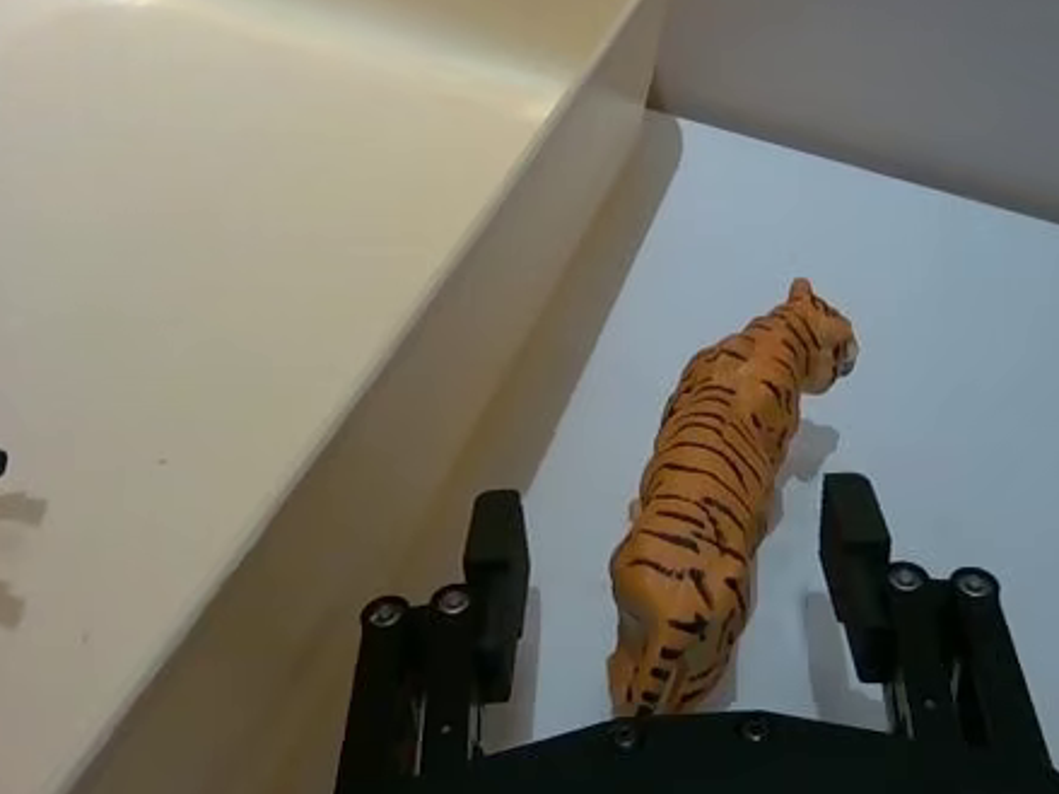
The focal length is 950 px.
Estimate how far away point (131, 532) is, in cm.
20.8
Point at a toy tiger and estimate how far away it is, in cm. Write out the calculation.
Position in the image: (683, 563)
Opposite edges: (644, 468), (764, 519)
Span in the image = √((764 - 644)² + (519 - 468)²) = 130 px
Real span ≈ 2.2 cm
Distance from the camera = focal length × real span / span in the image = 950 × 2.2 / 130 = 16.1 cm
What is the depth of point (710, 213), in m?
0.294
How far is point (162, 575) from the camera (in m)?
0.202
